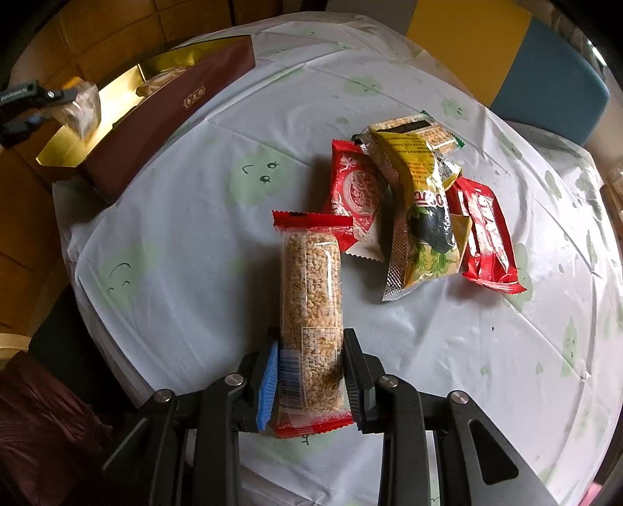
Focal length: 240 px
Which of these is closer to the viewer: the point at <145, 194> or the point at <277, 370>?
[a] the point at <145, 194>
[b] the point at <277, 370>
[b] the point at <277, 370>
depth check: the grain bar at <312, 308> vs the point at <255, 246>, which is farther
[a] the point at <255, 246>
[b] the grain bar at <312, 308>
[a] the point at <255, 246>
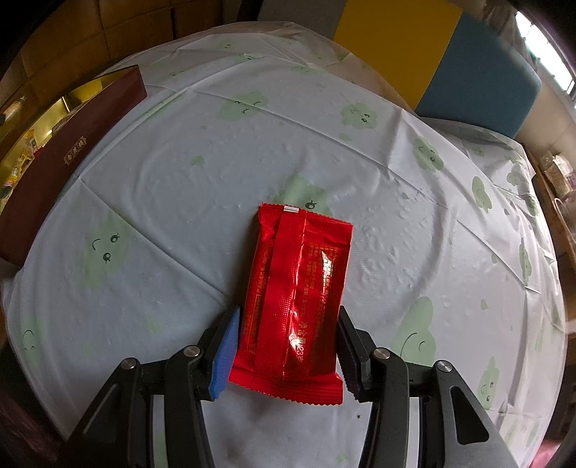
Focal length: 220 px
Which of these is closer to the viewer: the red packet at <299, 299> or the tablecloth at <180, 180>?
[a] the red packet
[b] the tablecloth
[a] the red packet
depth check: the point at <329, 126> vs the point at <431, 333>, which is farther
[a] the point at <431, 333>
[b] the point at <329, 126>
[b] the point at <329, 126>
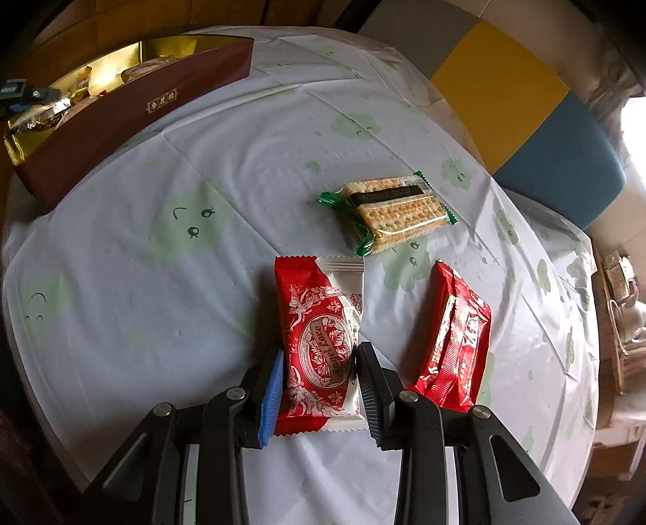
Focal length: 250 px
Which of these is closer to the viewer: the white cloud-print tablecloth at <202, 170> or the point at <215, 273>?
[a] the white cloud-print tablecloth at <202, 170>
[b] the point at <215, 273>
[b] the point at <215, 273>
